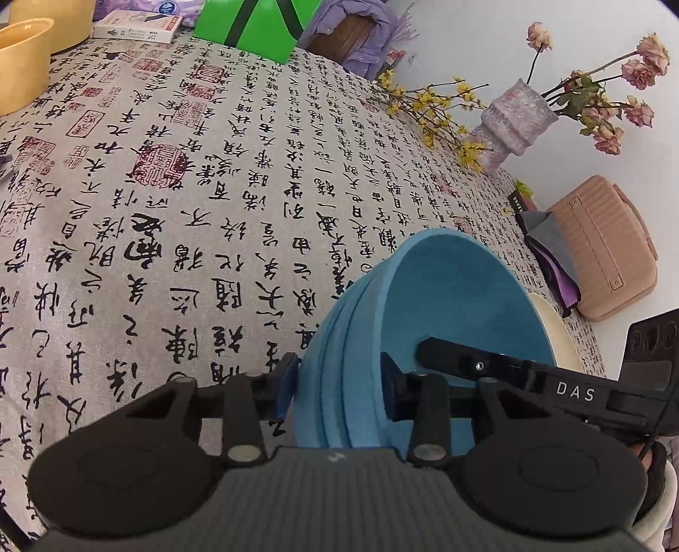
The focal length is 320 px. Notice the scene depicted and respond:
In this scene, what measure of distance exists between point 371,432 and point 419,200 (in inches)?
13.77

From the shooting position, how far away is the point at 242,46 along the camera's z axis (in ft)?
1.248

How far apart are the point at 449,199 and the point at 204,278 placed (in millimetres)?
382

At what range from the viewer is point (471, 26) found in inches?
44.77

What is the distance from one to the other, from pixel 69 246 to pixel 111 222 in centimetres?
3.4

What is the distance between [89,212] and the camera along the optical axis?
158 millimetres

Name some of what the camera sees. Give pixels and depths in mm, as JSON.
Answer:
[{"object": "blue bowls", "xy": [446, 298], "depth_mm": 185}, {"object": "calligraphy tablecloth", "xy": [191, 191], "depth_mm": 212}]

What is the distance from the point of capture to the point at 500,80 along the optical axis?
39.07 inches

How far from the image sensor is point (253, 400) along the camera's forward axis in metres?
0.085

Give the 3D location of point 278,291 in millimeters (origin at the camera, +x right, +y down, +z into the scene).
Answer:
(-40, 5, 211)

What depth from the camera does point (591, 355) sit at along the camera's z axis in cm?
52.9

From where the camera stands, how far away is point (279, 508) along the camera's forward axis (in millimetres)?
43

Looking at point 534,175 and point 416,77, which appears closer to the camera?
point 534,175

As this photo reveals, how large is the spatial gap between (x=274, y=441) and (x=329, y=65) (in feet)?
2.065

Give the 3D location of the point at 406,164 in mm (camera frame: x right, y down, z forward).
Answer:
(98, -169, 426)

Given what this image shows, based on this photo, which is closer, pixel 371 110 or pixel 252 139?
pixel 252 139

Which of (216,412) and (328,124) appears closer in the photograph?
(216,412)

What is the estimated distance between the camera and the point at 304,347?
19.8 cm
